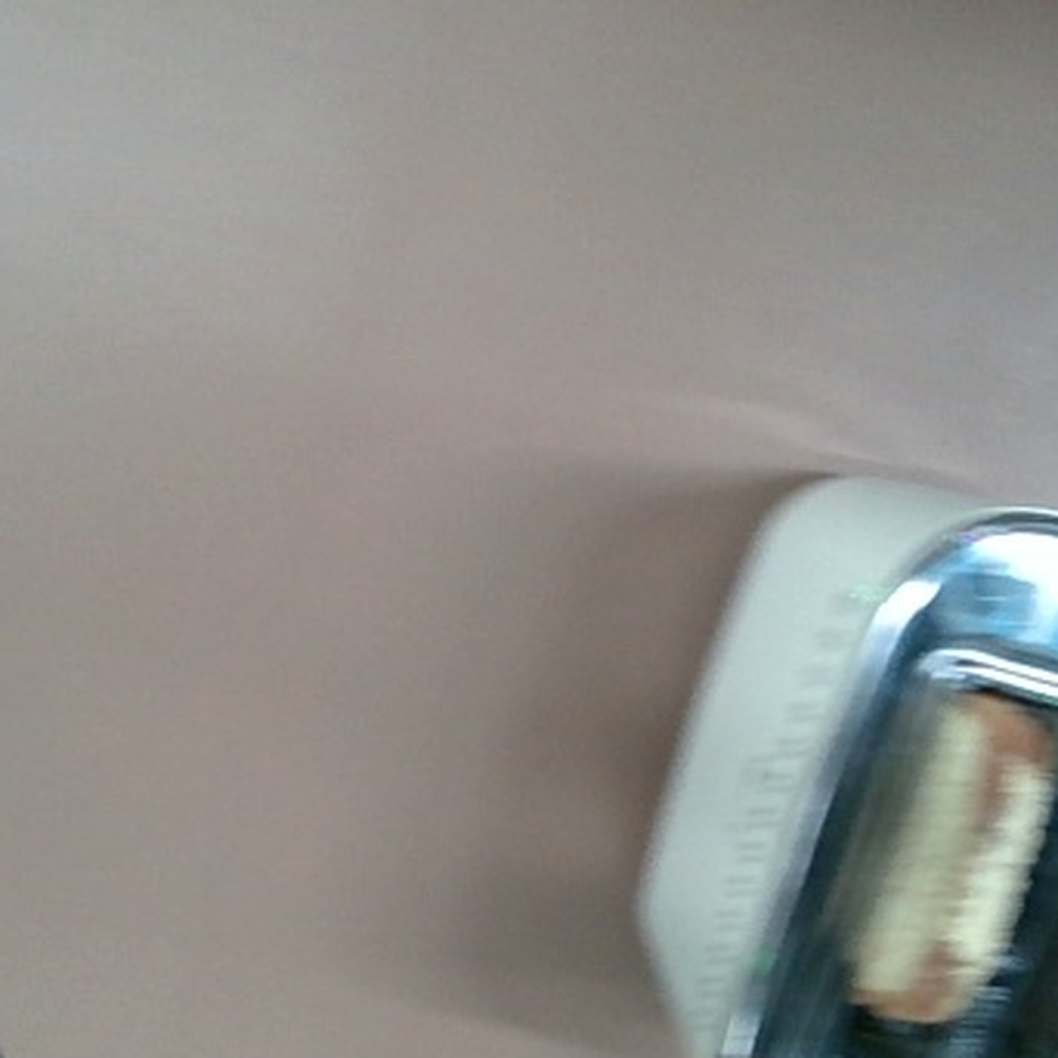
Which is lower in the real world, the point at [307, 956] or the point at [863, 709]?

the point at [307, 956]

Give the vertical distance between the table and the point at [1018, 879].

17.0cm

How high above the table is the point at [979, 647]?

17.7cm

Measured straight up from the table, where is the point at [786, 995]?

17.1cm

